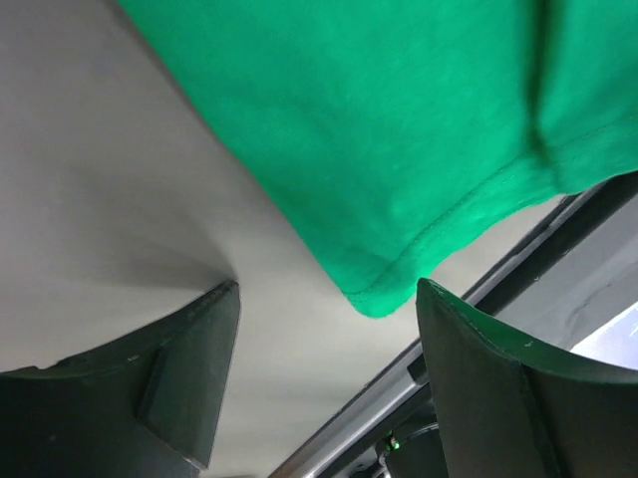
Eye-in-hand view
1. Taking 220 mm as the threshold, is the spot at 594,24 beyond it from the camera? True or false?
False
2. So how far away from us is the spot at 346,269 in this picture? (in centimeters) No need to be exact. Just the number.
15
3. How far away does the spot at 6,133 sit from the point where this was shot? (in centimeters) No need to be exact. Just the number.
9
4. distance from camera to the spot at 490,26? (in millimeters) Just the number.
106
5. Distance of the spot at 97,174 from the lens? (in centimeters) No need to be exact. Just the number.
11
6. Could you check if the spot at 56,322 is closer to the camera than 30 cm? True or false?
True
